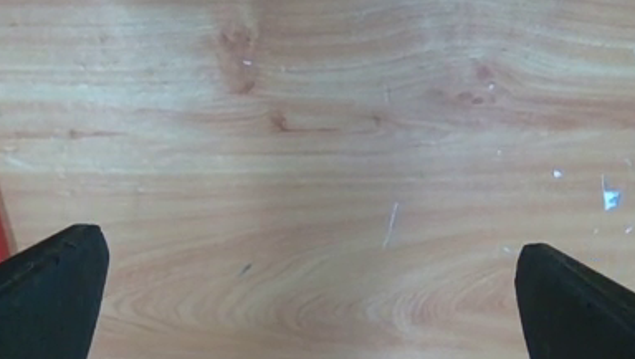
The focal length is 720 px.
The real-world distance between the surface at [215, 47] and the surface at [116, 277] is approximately eleven centimetres.
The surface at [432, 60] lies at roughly twenty-six centimetres from the camera.
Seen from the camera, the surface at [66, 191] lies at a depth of twenty-eight centimetres.
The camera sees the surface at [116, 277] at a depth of thirty centimetres.
